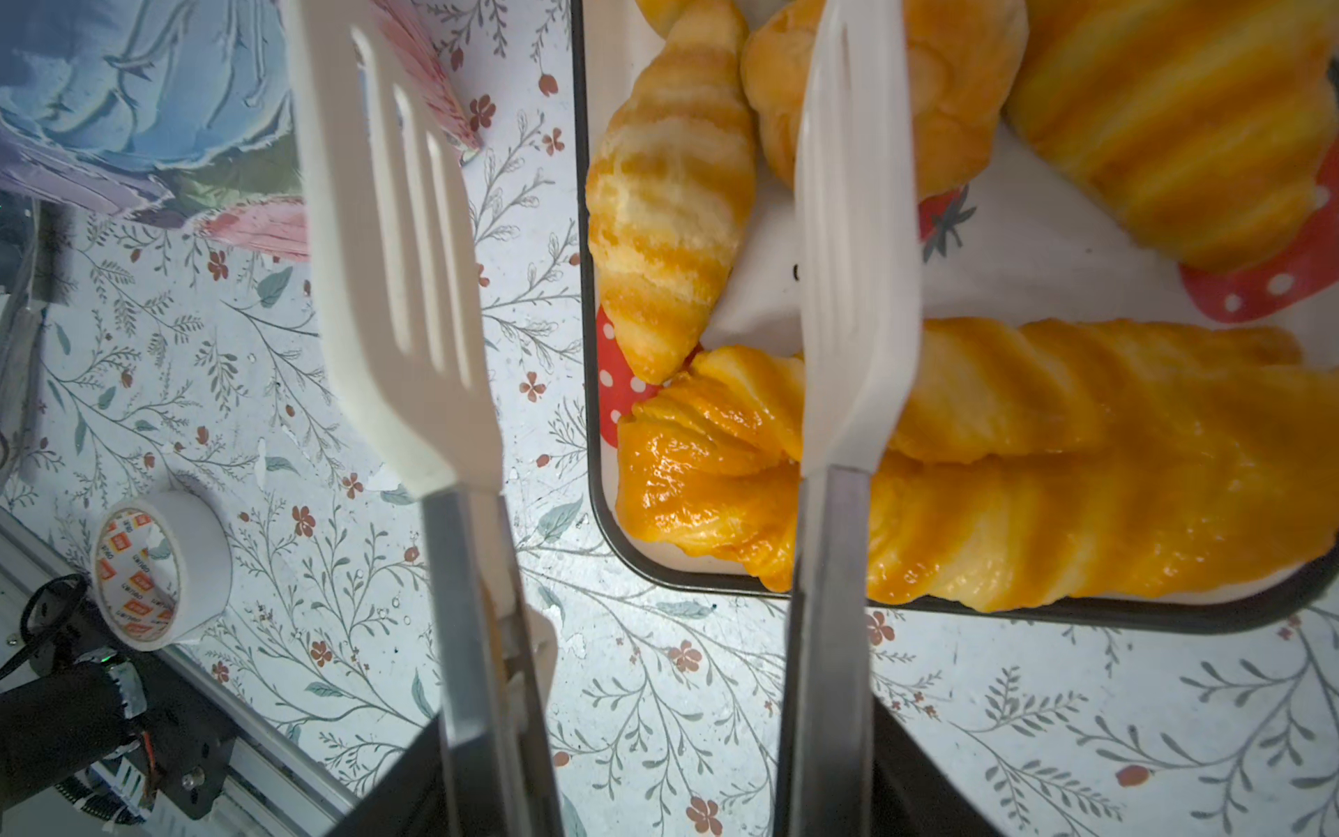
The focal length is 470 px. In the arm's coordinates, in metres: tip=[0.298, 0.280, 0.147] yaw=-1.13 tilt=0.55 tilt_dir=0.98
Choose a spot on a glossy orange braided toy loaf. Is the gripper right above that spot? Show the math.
Glossy orange braided toy loaf: at (1015, 522)
Where the gripper would land: (729, 546)
Gap right in the image ≈ 0.094 m
Gap up in the image ≈ 0.015 m
Image right, in the arm's axes = (cos(yaw), sin(yaw)) = (cos(-1.13), sin(-1.13)) = (0.427, -0.904)
Image up, in the arm's axes = (-sin(yaw), cos(yaw)) = (0.904, 0.427)
Move = gap right * image right + gap up * image up = 0.094 * (0.427, -0.904) + 0.015 * (0.904, 0.427) = (0.054, -0.079) m
New position = tip + move = (0.298, 0.280) + (0.054, -0.079) = (0.352, 0.201) m
Distance to move = sqrt(0.054^2 + (-0.079)^2) = 0.096 m
Lined up (within 0.02 m)? 0.096 >= 0.02, so no
